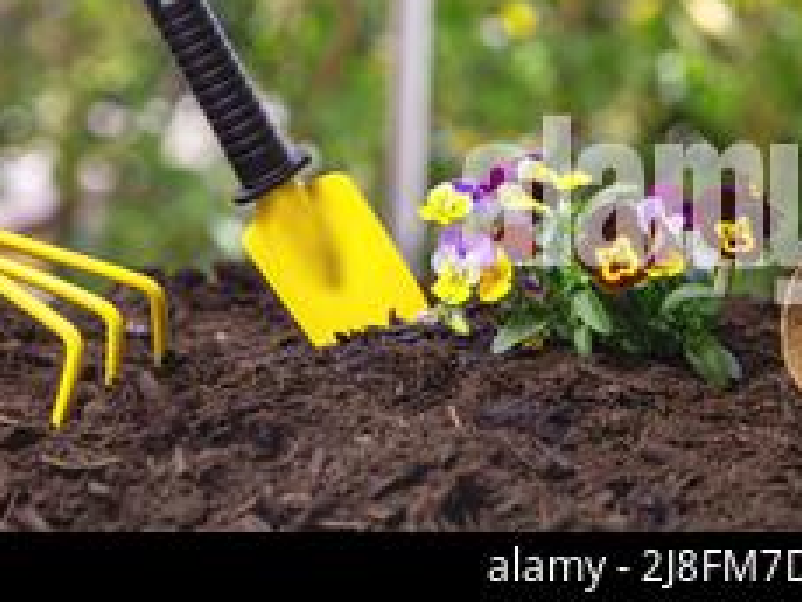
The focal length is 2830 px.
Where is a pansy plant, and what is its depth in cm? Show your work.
Pixel: (586, 264)
Edges: (422, 215), (726, 292)
Size in pixels = sqrt((726 - 422)^2 + (292 - 215)^2) = 314 px
Real size: about 13.1 cm
Depth = focal length * real size / size in pixels = 2830 * 13.1 / 314 = 118.1 cm
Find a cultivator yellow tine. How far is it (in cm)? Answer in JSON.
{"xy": [85, 267], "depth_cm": 115.3}
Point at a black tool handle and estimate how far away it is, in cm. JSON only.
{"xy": [218, 78], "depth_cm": 122.1}
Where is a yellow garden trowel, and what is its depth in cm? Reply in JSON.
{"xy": [267, 169], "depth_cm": 123.5}
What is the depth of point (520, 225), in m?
1.186
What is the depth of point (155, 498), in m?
1.024
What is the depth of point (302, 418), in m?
1.081
